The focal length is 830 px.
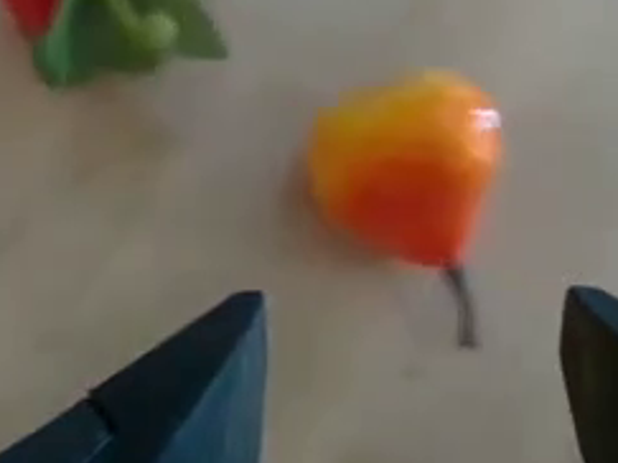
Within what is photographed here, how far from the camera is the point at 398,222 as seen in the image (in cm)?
12.9

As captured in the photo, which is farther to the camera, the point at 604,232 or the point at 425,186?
the point at 604,232

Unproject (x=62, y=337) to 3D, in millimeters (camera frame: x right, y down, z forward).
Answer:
(-38, 16, 130)

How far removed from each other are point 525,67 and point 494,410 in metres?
0.06

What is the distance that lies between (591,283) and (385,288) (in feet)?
0.13

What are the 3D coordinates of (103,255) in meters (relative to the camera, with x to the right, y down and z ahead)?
(-0.032, 0.004, 0.133)

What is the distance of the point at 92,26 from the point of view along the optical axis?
0.12m

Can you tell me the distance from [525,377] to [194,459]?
8.5 centimetres

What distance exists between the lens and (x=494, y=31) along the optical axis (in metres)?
0.15

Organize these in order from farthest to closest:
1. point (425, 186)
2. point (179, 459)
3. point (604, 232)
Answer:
point (604, 232) → point (425, 186) → point (179, 459)

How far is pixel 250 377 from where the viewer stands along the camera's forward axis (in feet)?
0.32

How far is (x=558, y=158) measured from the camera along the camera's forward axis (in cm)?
15.2

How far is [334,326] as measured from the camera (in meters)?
0.14

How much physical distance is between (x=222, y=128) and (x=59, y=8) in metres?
0.04

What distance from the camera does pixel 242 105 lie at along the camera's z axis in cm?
14.1

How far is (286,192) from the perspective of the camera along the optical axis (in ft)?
0.46

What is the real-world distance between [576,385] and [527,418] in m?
0.05

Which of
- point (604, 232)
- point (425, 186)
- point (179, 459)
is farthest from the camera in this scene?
point (604, 232)

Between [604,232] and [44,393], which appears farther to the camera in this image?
[604,232]

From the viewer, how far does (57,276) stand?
131mm

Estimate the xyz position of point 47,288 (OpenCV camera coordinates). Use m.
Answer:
(-0.040, 0.009, 0.131)

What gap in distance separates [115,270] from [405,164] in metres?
0.05
